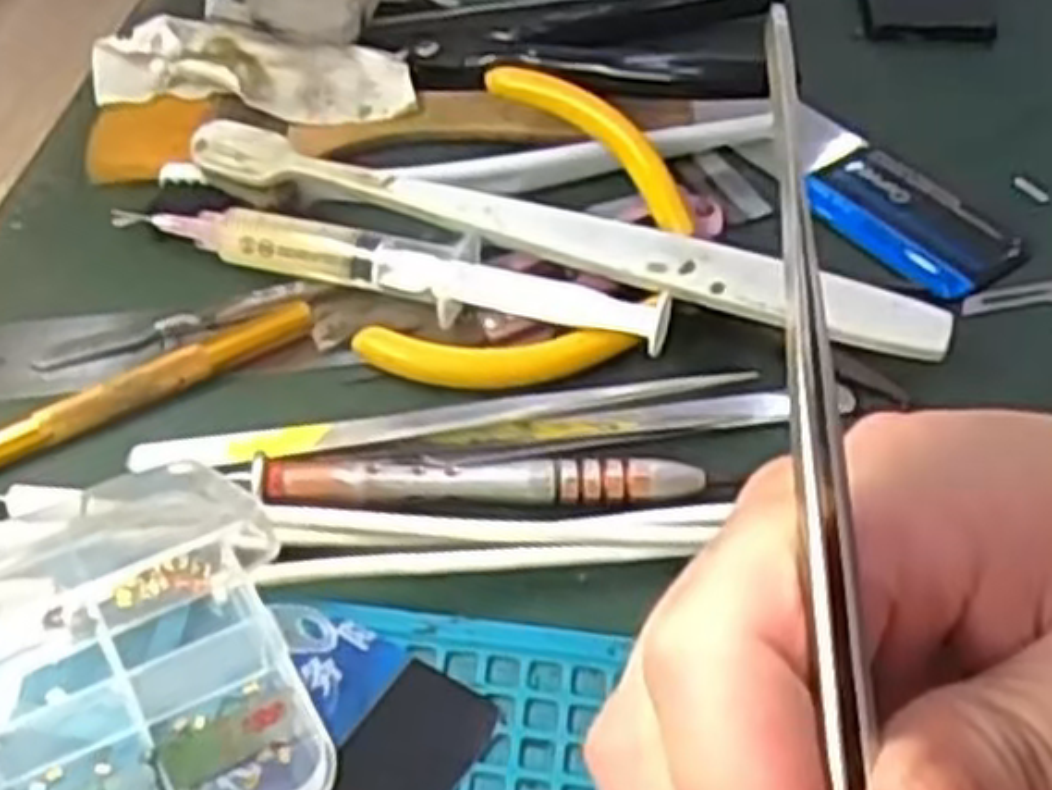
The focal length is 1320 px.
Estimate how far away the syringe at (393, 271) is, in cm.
31.6
